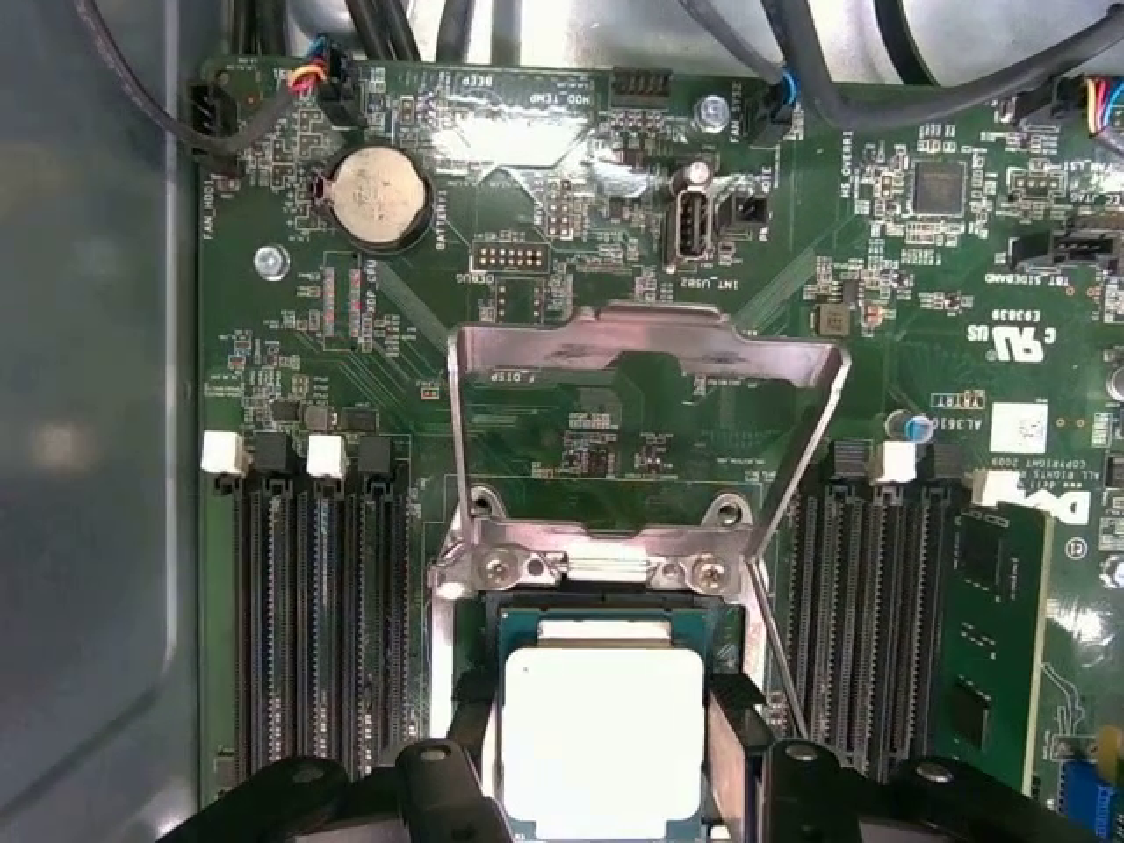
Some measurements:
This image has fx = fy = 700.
Question: Tell me the width of the coin battery in the real world.
Answer: 2.5 cm.

Question: distance camera the coin battery
A. 60.5 cm
B. 29.7 cm
C. 14.6 cm
Answer: C

Question: what depth is the cpu at
A. 25.7 cm
B. 14.4 cm
C. 8.1 cm
D. 4.5 cm
Answer: B

Question: What is the true 3D distance from the coin battery @ (x=378, y=194) to the cpu @ (x=603, y=731)?
A. 12.2 cm
B. 6.7 cm
Answer: A

